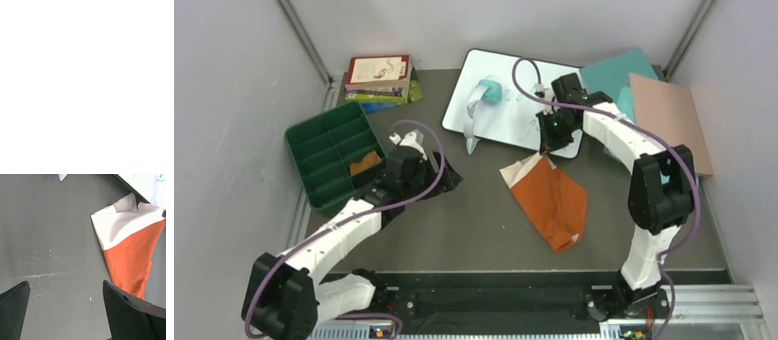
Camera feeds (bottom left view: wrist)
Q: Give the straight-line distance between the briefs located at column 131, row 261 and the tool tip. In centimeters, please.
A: 26.8 centimetres
